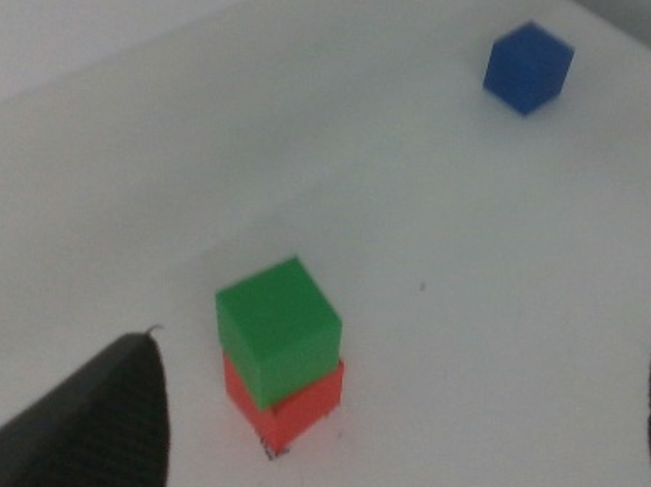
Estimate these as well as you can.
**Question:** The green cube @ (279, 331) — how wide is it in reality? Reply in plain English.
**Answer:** The green cube @ (279, 331) is roughly 2.5 inches across.

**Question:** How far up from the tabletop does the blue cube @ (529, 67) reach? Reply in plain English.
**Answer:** The blue cube @ (529, 67) rises 2.6 inches from the tabletop.

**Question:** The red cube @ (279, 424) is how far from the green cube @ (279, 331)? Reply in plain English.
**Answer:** The straight-line distance between the green cube @ (279, 331) and the red cube @ (279, 424) is 2.8 inches.

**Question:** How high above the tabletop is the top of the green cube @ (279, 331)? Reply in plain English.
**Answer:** Measured up from the tabletop, the highest point of the green cube @ (279, 331) is at 4.2 inches.

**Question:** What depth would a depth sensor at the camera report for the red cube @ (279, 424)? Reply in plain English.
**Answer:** Measured from the camera, the red cube @ (279, 424) is 18.1 inches away.

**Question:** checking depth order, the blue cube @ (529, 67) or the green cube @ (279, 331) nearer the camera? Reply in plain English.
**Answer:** Of the two, the blue cube @ (529, 67) and the green cube @ (279, 331), the one nearest the camera is the green cube.

